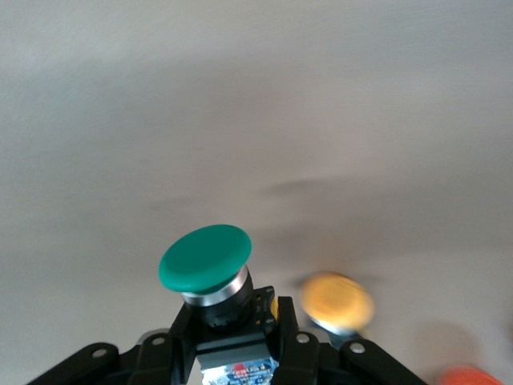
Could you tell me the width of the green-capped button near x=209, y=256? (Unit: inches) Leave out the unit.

1.4

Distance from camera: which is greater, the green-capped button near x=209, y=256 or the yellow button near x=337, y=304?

yellow button

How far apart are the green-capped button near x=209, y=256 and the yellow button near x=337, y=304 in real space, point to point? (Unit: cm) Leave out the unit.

10.7

